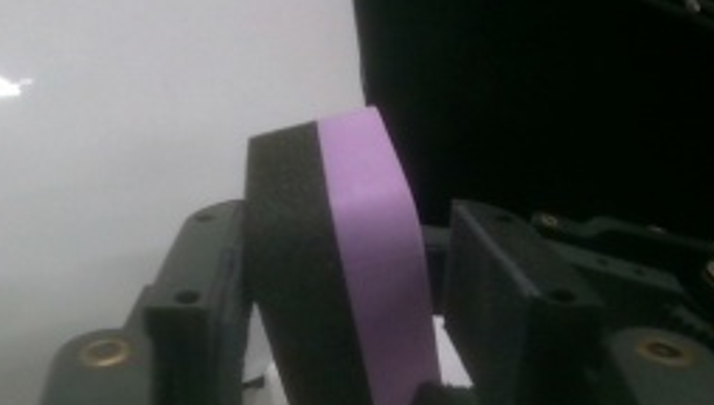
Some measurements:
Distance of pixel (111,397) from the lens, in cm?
It's roughly 5.7 cm from the lens.

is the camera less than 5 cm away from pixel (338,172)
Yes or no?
No

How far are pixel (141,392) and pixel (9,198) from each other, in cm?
Looks like 14.3 cm.

